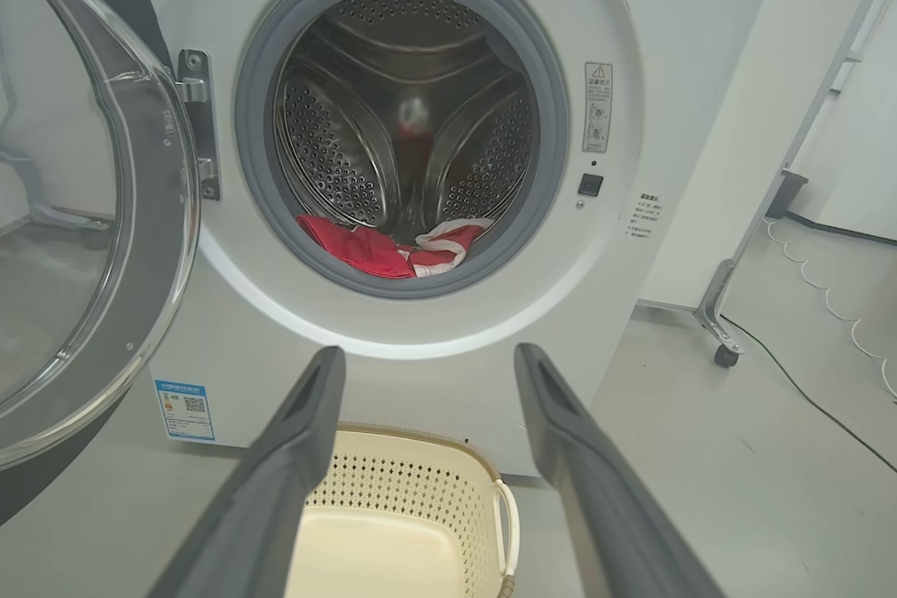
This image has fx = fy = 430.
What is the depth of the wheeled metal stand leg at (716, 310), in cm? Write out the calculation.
Real span ≈ 22.8 cm
Opposite edges: (713, 276), (721, 366)
Span in the image = √((721 - 713)² + (366 - 276)²) = 90 px
Distance from the camera = focal length · real span / span in the image = 430 · 22.8 / 90 = 108.9 cm
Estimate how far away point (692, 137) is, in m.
0.380
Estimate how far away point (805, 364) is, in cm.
108.4
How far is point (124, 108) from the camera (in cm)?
26.2
